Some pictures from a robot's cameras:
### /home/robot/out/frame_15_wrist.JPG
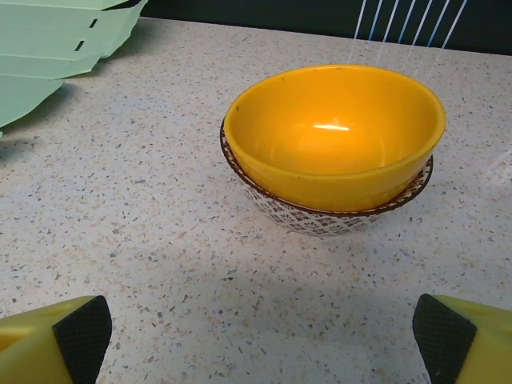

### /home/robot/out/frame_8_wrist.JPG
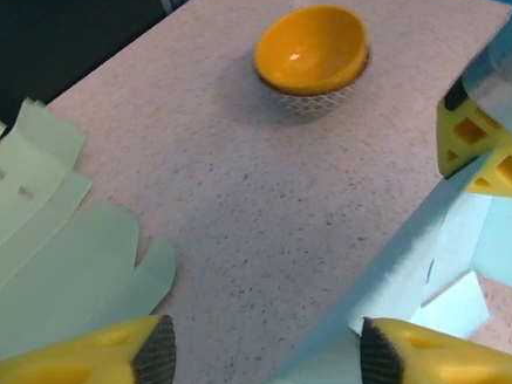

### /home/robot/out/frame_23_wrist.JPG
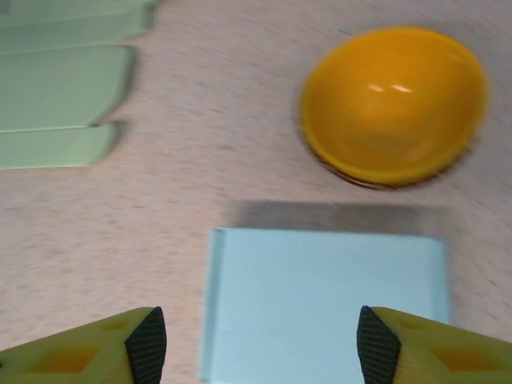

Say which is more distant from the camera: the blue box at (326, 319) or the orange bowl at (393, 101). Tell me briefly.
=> The orange bowl is deeper.
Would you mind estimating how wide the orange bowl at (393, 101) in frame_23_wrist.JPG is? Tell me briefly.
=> That'd be about 11 centimeters.
